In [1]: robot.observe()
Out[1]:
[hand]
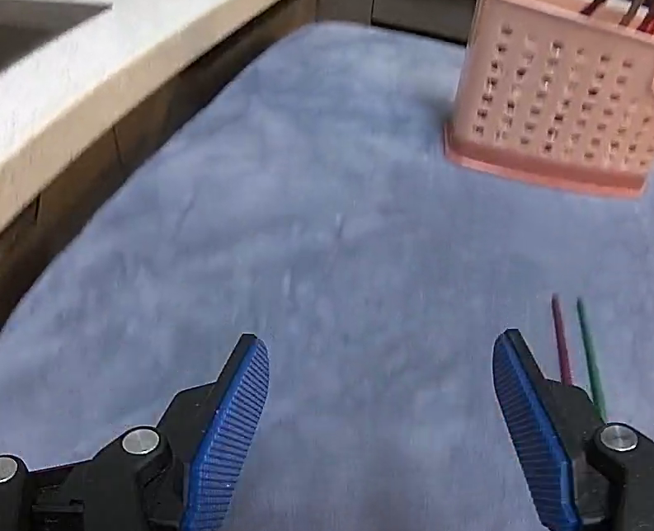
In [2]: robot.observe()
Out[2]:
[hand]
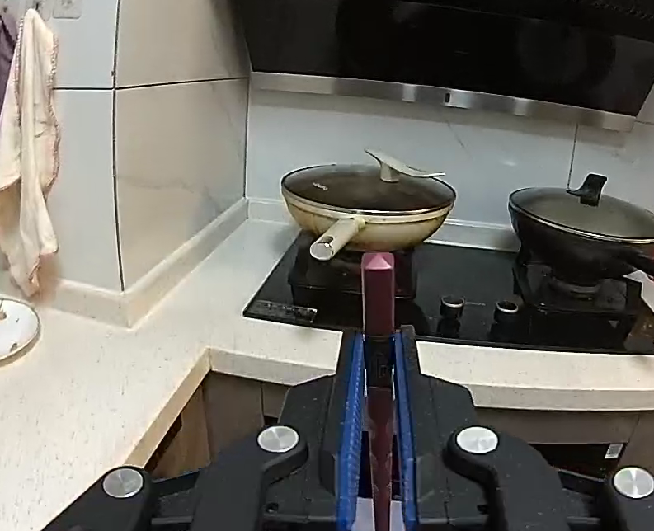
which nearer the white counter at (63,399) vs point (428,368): The white counter at (63,399).
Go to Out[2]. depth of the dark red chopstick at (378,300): 11 centimetres.
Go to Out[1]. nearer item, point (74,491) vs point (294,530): Point (74,491).
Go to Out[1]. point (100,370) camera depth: 25 centimetres.
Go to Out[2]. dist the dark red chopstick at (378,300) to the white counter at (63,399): 59 centimetres.
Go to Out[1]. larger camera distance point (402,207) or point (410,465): Point (402,207).
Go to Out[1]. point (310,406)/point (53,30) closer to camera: Point (310,406).
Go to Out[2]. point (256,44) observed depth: 101 centimetres.
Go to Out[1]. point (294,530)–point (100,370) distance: 13 centimetres.
